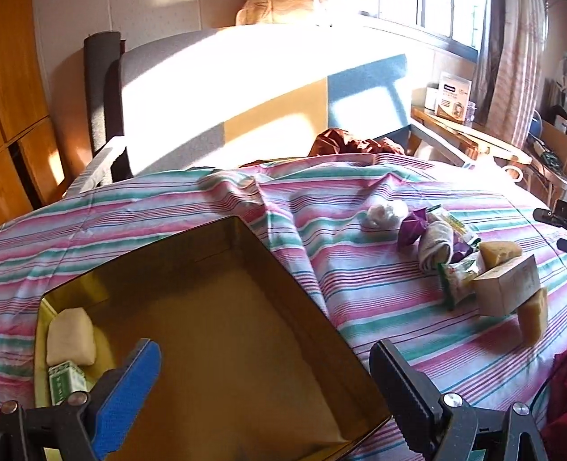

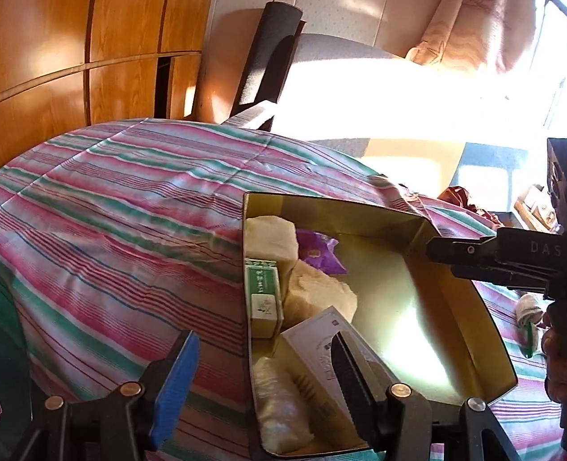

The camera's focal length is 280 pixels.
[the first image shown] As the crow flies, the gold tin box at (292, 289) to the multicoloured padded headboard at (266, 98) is 83.1 centimeters.
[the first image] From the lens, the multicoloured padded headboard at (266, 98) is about 89.8 centimeters away.
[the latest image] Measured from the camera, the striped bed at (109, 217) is 30.6 centimeters away.
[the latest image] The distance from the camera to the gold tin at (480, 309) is 25.7 centimeters.
